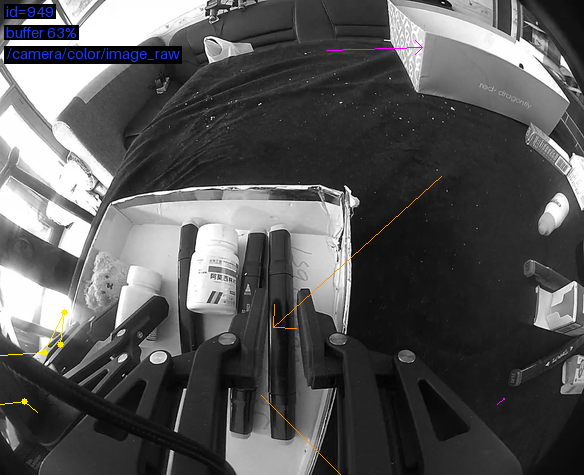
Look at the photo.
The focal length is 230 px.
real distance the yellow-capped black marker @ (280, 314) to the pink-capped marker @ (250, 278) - 3.0 centimeters.
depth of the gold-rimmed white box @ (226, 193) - 14.8 centimeters.
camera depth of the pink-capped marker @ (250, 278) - 14.0 centimeters.
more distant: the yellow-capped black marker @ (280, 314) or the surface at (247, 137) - The surface at (247, 137).
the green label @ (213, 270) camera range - 13.1 centimeters.
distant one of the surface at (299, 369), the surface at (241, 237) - The surface at (241, 237).
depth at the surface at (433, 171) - 15.6 centimeters.
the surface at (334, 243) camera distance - 15.1 centimeters.
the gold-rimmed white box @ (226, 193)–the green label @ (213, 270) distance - 5.3 centimeters.
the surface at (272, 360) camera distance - 11.7 centimeters.
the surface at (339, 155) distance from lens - 18.5 centimeters.
